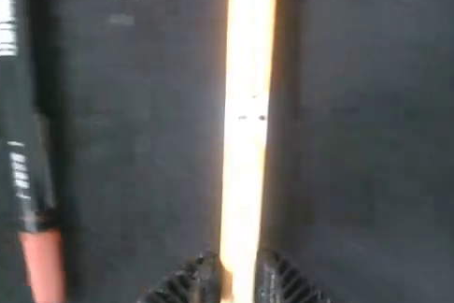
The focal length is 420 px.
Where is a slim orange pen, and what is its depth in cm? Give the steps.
Pixel: (247, 126)
Edge pixels: (223, 174), (264, 176)
Size in pixels = sqrt((264 - 223)^2 + (176 - 174)^2) = 41 px
Actual size: about 1.1 cm
Depth = focal length * actual size / size in pixels = 420 * 1.1 / 41 = 11.3 cm
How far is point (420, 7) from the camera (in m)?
0.118
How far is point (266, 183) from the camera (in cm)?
13.4
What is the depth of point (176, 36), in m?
0.122
